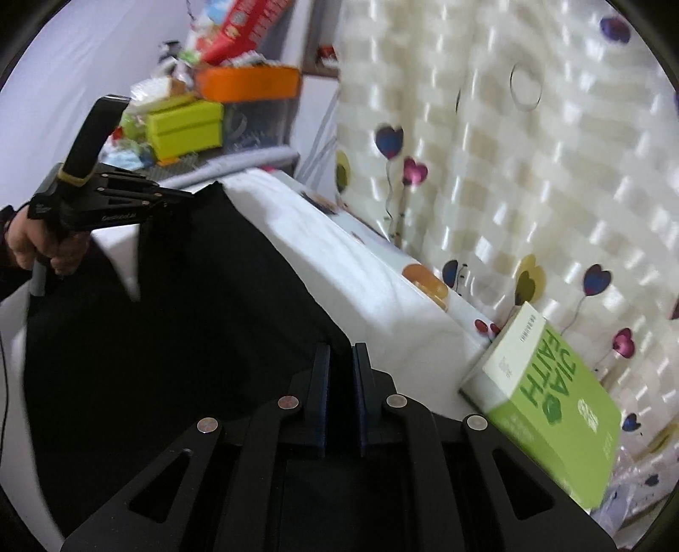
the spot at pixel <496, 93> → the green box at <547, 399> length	303 millimeters.
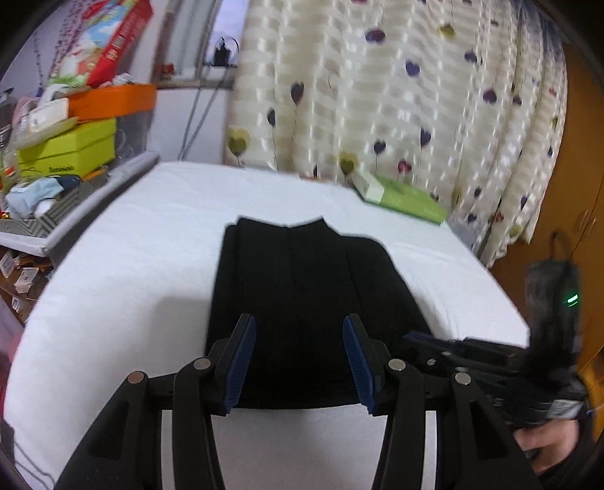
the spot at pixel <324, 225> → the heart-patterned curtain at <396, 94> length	487 millimeters.
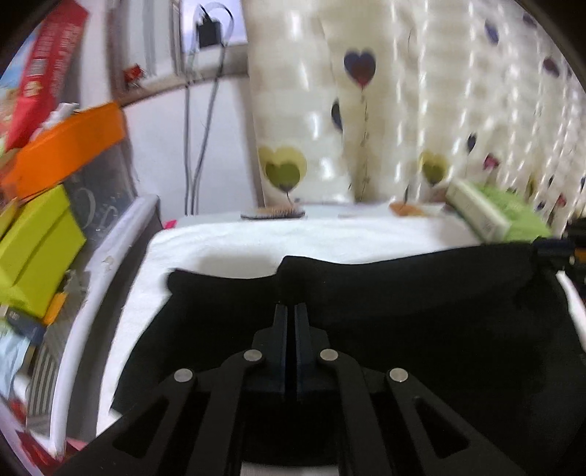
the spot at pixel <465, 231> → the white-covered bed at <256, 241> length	319 millimeters.
